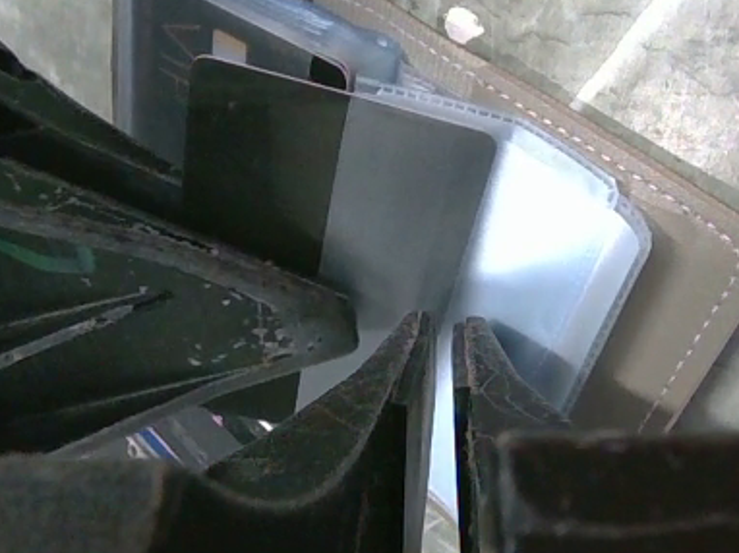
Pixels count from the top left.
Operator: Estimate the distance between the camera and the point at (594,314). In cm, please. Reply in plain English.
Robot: Close to 12.6 cm.
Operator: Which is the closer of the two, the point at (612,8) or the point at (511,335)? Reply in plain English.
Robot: The point at (612,8), it seems.
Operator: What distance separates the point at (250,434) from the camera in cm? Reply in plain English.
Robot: The point at (250,434) sits about 24.6 cm away.
